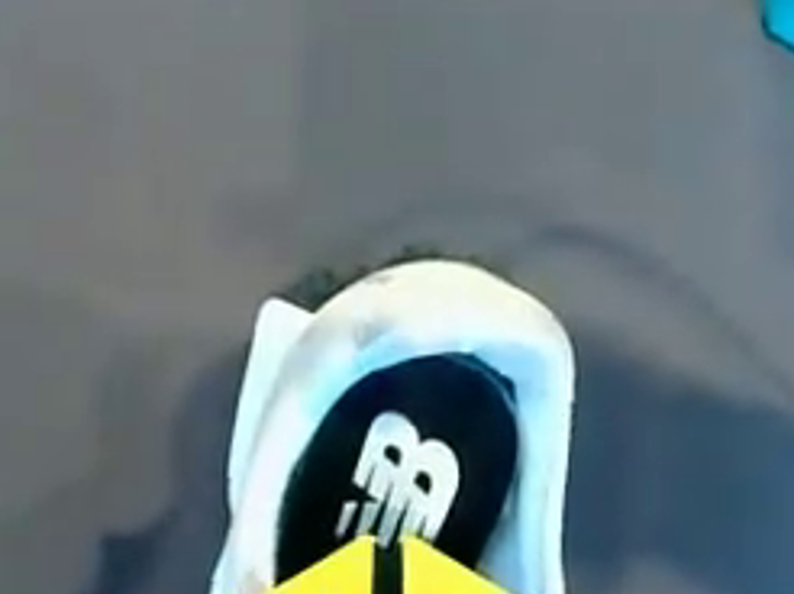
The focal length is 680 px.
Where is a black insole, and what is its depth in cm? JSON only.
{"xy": [414, 456], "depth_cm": 16.7}
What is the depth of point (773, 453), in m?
0.298
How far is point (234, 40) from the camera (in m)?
0.262
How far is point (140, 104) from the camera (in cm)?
24.8
